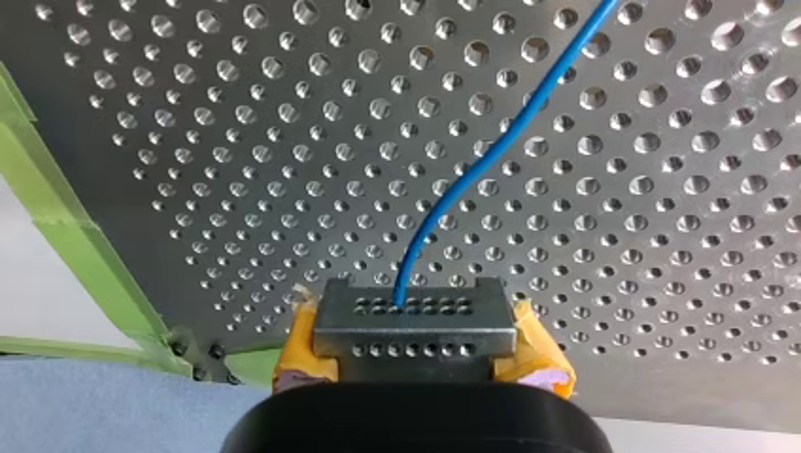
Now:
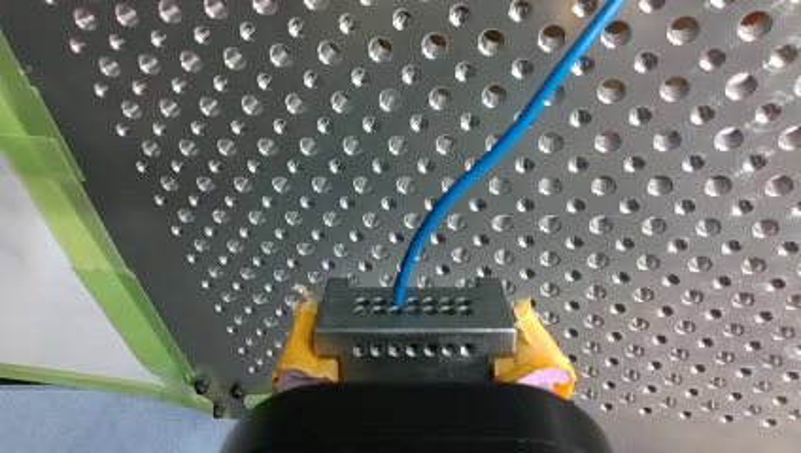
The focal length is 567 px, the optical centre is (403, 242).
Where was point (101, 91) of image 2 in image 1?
[45, 15]
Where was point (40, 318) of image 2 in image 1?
[6, 280]
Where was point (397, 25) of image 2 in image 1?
out of view
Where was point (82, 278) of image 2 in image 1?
[44, 233]
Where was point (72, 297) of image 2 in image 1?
[37, 255]
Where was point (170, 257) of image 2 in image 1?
[135, 205]
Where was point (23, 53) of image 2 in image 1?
out of view
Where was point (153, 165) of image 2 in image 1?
[108, 99]
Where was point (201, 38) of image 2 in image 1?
out of view
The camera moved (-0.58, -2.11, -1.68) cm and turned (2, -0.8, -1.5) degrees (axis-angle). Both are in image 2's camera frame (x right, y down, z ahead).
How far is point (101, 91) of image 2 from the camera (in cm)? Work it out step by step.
Match in image 1: (45, 15)
Lens distortion: small
Corrected for the turn = (45, 15) rotated by (-2, 0.8, 1.5) degrees = (66, 31)
Shift in y = 31 - 91 = -60 px
Pixels from centre = 31 - 242 = -211 px
Depth = (focal length · move down - pixels from centre · move ahead) / shift = (567 · (-2.11) - (-211) · (-1.68)) / (-60) = (-1196.37 - 354.48) / (-60) = -1550.85 / (-60) = 25.8 cm
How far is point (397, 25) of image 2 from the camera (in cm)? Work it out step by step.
Match in image 1: out of view, so can't triangulate
Estimated depth ≈ 20.2 cm
